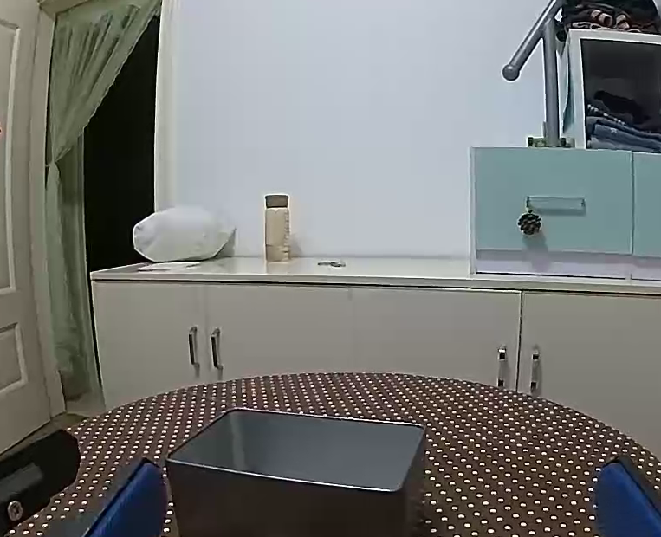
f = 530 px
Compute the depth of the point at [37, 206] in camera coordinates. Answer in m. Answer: Approximately 2.24 m.
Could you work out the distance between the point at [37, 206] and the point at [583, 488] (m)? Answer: Close to 2.51 m.
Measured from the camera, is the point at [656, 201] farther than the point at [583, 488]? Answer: Yes.
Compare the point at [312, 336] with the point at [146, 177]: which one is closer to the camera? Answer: the point at [312, 336]
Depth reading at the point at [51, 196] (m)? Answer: 2.32 m.
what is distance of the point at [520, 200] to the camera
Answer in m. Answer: That's 1.13 m.
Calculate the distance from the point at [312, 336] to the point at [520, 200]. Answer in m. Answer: That's roughly 0.56 m.
